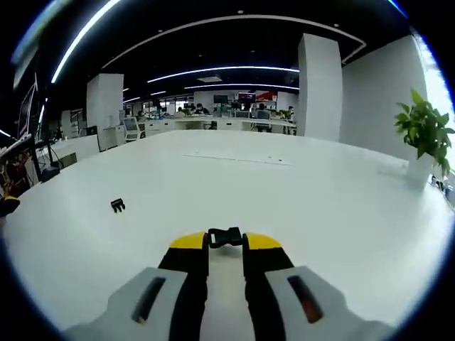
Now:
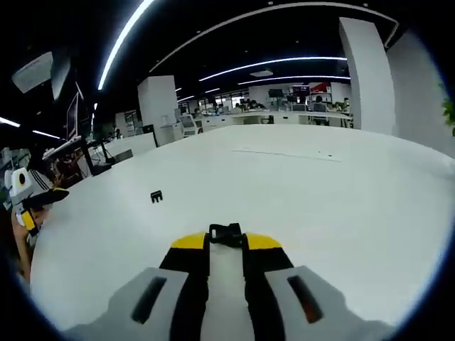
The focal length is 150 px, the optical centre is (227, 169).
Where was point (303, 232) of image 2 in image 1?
[274, 227]
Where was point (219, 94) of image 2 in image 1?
[164, 97]
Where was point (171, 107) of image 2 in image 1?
[117, 108]
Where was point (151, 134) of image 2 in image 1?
[95, 136]
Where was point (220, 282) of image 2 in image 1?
[220, 283]
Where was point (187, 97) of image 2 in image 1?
[132, 98]
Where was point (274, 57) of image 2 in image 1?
[227, 64]
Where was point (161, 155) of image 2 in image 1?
[113, 159]
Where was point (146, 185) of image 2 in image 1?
[104, 192]
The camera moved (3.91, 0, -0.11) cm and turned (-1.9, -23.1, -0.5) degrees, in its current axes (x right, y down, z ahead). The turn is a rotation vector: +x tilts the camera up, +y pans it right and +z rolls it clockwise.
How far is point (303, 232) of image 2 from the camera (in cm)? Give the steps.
In image 1: (274, 227)
Lens distortion: too large to triangulate
Depth ≈ 13.8 cm
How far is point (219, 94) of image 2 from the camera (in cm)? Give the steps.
In image 1: (164, 97)
Lens distortion: too large to triangulate
Depth ≈ 541.6 cm
